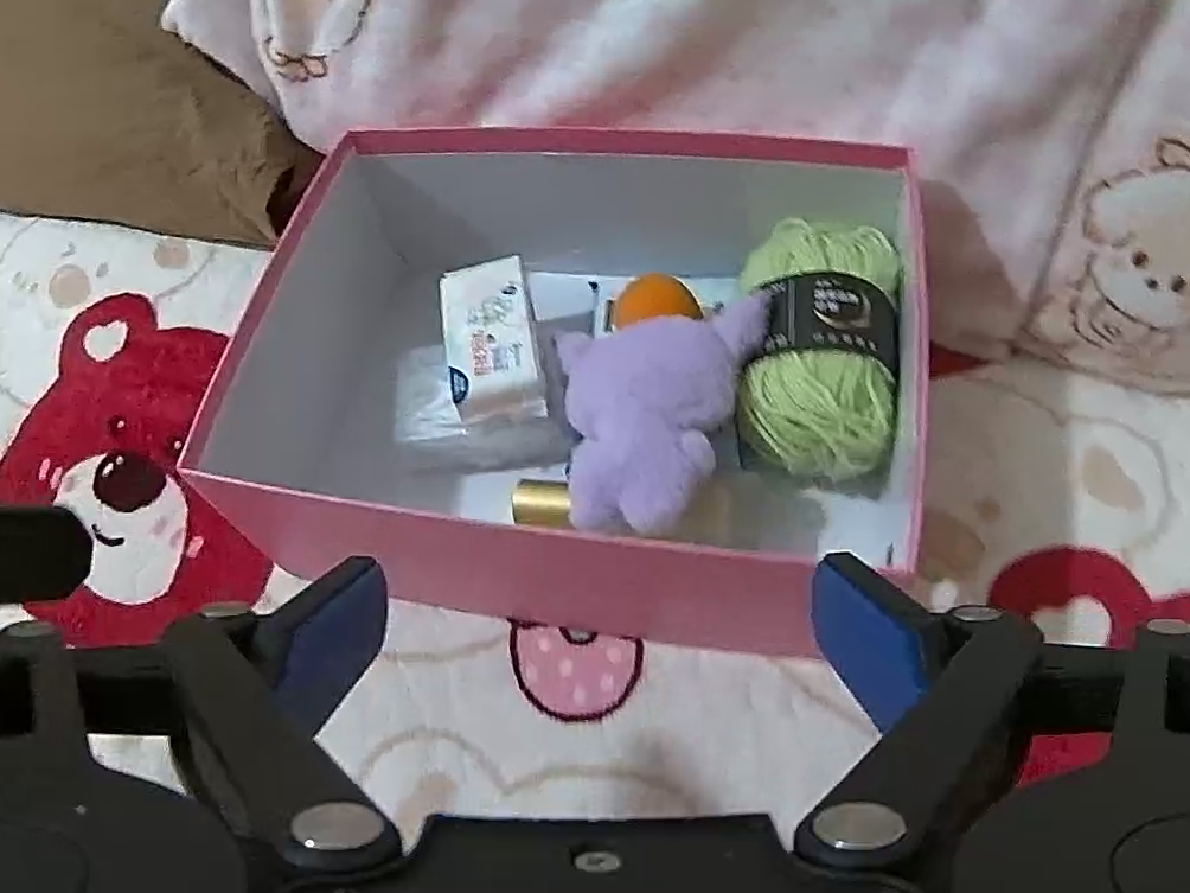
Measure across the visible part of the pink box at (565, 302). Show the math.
True size ~ 21.8 cm
Opposite edges: (540, 622), (580, 129)
Size in pixels = sqrt((580 - 540)**2 + (622 - 129)**2) = 495 px
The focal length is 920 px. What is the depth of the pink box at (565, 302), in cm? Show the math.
Depth = focal length * true size / size in pixels = 920 * 21.8 / 495 = 40.5 cm
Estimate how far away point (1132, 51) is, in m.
0.317
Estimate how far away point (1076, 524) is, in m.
0.368
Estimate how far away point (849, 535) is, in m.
0.346
